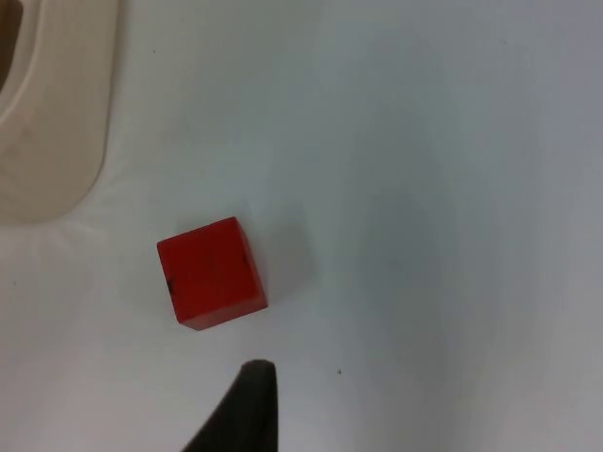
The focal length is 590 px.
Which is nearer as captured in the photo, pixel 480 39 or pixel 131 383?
pixel 131 383

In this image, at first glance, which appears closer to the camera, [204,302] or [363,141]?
[204,302]

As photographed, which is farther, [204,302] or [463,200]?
[463,200]

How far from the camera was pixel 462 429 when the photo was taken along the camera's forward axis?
355 mm

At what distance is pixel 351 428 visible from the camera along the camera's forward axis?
0.359 m

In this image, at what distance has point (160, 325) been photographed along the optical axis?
383mm

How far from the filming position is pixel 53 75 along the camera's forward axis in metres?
0.309

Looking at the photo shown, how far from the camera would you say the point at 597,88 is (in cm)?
40.9

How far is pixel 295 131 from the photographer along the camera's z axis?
0.414 metres

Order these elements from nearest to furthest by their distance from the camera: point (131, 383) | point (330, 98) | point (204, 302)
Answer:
1. point (204, 302)
2. point (131, 383)
3. point (330, 98)

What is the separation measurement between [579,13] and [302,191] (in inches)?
9.17

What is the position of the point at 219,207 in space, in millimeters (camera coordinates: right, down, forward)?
(-55, -12, 402)

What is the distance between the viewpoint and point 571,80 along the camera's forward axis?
0.411m

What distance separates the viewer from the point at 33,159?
33.5cm

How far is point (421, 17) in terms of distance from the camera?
0.431m

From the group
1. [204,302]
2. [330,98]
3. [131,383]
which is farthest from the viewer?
[330,98]

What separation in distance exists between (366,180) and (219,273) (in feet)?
0.409

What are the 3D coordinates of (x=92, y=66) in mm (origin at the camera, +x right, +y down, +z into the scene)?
(-129, -98, 373)

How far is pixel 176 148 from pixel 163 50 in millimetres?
78

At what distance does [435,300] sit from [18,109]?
25.9 centimetres

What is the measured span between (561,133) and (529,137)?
2.1 centimetres

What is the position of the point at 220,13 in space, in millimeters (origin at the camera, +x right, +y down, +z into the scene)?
(-59, -156, 442)

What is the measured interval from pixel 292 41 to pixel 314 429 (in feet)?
0.876
